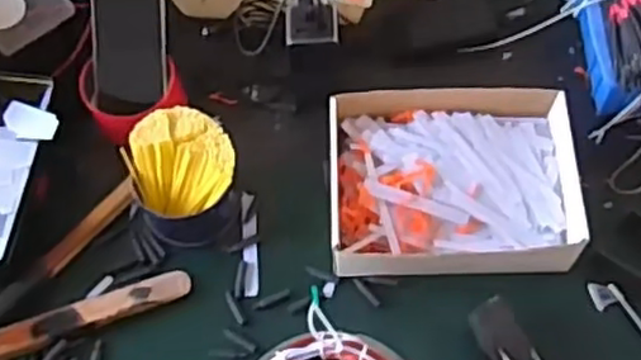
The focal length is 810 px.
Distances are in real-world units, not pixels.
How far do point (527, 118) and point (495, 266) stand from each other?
0.556 feet

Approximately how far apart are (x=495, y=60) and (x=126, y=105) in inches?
16.93

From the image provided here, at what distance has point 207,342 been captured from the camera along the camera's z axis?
80.5cm

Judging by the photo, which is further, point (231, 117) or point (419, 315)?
point (231, 117)

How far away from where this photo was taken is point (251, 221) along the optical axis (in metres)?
0.861

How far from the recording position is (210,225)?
0.854 meters

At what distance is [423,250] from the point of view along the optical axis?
800 mm

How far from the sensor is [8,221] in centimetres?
81.0

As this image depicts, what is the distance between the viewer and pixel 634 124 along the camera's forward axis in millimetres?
899

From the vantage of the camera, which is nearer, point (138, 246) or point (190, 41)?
point (138, 246)

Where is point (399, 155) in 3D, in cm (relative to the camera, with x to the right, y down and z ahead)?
(8.1, -2.5, 82.4)

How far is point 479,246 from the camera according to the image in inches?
31.57

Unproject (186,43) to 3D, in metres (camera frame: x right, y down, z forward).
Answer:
(-0.160, -0.163, 0.969)

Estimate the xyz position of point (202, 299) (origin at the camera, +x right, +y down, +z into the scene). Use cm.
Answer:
(-11.9, 12.0, 82.5)

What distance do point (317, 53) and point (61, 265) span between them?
1.179 feet

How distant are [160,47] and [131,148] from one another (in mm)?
140

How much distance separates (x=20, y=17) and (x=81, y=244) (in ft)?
0.960

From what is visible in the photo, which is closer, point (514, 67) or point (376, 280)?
point (376, 280)

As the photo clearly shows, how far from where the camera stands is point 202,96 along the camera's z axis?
93.1 cm

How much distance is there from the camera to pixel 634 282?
0.809 m

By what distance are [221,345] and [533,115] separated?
0.404 metres
